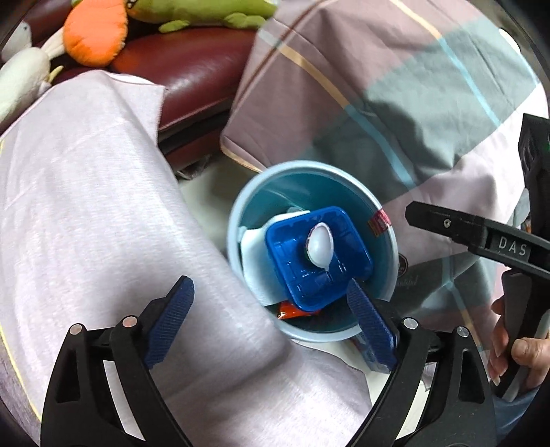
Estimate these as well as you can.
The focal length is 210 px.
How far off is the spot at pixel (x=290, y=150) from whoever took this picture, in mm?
350mm
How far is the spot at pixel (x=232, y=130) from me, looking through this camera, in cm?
33.5cm
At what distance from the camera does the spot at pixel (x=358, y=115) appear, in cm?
24.6cm
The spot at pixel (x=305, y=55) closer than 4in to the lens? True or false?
false
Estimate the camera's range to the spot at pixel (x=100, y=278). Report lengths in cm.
11.6cm
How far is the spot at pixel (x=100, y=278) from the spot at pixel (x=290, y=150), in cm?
33.1cm
